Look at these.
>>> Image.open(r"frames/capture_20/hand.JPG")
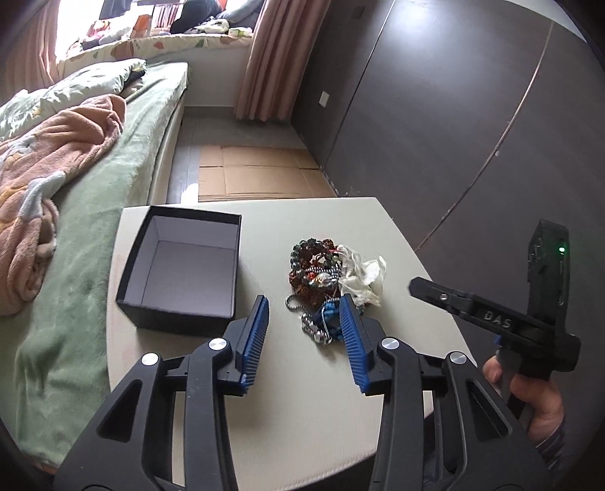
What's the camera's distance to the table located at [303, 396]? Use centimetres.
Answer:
The table located at [303, 396] sits about 18.9 cm away.
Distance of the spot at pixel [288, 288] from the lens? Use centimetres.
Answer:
26.8 cm or so.
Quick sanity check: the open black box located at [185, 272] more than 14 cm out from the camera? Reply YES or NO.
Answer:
YES
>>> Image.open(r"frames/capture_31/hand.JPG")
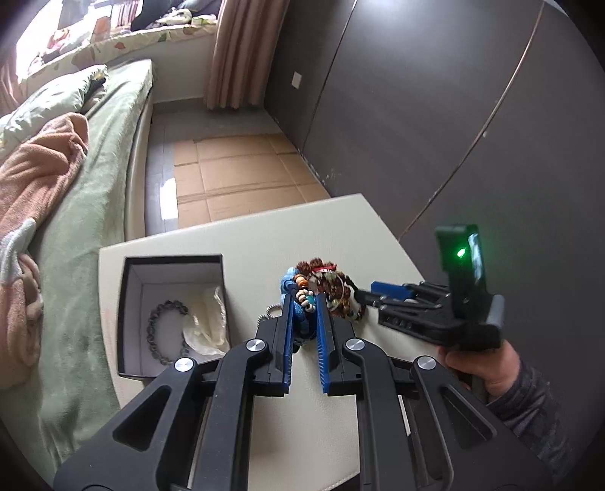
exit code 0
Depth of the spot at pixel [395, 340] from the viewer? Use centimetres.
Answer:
Around 26.8 cm.
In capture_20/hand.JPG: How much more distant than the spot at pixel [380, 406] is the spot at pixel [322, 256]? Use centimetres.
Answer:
Just about 9.0 cm.
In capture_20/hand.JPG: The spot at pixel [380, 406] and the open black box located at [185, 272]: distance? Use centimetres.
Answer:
About 26.2 cm.
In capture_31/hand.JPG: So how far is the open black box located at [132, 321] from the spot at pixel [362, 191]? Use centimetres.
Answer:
Looks like 89.7 cm.
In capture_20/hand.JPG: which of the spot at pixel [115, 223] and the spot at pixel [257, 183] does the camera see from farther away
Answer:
Farther: the spot at pixel [257, 183]
